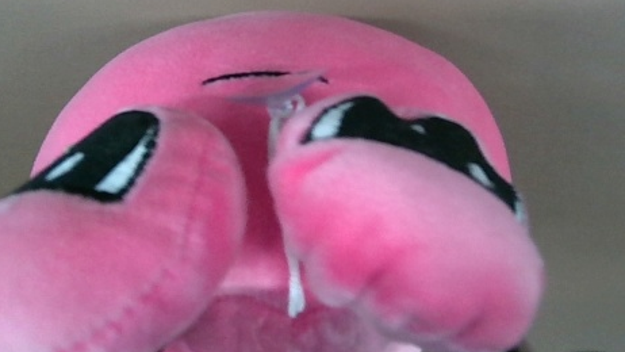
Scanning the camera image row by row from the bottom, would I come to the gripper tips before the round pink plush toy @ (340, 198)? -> Yes.
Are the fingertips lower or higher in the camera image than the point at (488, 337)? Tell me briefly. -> In the camera image, the fingertips appear higher than the point at (488, 337).
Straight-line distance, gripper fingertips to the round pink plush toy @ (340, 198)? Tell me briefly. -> About 0.093m straight-line.
